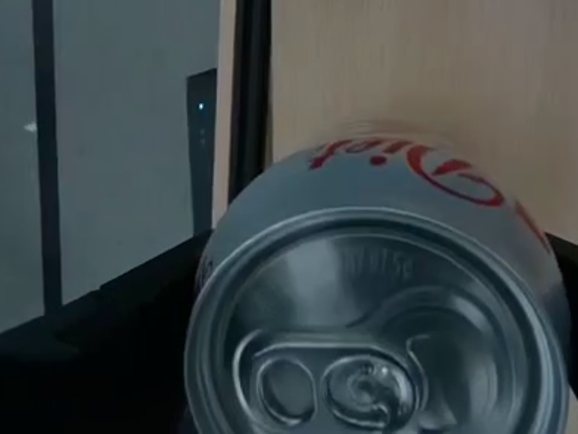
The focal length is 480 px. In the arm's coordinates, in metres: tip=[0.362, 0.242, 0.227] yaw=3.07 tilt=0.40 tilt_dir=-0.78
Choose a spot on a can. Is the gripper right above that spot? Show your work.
Can: pixel (382, 316)
Spot straight below the gripper: (382, 255)
Gap right in the picture: about 0.008 m
Gap up in the picture: about 0.000 m
Picture right, in the arm's axes = (cos(yaw), sin(yaw)) = (cos(3.07), sin(3.07)) = (-0.997, 0.072)
Picture up, in the arm's axes = (-sin(yaw), cos(yaw)) = (-0.072, -0.997)
Move = gap right * picture right + gap up * picture up = 0.008 * (-0.997, 0.072) + 0.000 * (-0.072, -0.997) = (-0.008, 0.001) m
Goal = tip + move = (0.362, 0.242) + (-0.008, 0.001) = (0.354, 0.243) m
Distance to move = sqrt((-0.008)^2 + 0.001^2) = 0.008 m
Lined up (within 0.02 m)? 0.008 < 0.02, so yes
